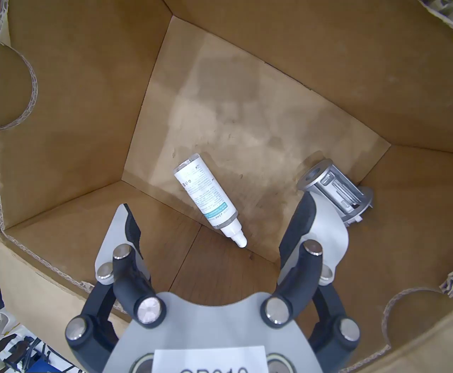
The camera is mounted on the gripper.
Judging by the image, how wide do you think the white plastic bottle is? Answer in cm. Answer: Looks like 3.8 cm.
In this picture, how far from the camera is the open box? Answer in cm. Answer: Its depth is about 14.0 cm.
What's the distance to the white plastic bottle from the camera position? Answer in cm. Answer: The white plastic bottle sits about 20.8 cm away.
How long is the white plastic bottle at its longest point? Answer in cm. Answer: around 14.0 cm
